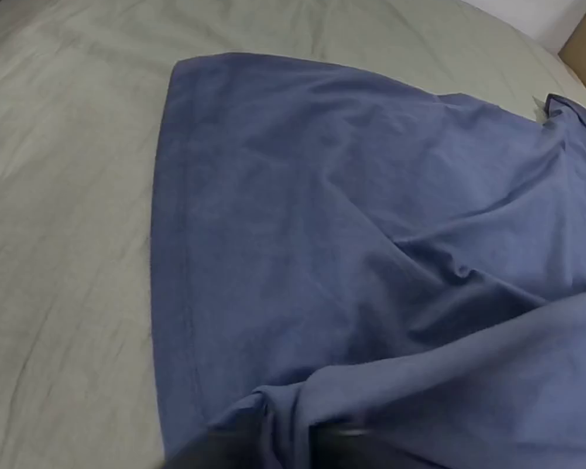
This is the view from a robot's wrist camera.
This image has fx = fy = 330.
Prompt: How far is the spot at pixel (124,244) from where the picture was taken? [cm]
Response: 15.6 centimeters

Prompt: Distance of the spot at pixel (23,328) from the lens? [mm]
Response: 122 millimeters

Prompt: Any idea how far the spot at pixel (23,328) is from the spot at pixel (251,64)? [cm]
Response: 23.8 centimeters

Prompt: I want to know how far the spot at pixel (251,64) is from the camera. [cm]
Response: 24.5 centimeters

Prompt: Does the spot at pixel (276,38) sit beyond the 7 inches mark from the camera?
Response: yes

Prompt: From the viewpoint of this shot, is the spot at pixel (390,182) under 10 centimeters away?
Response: no

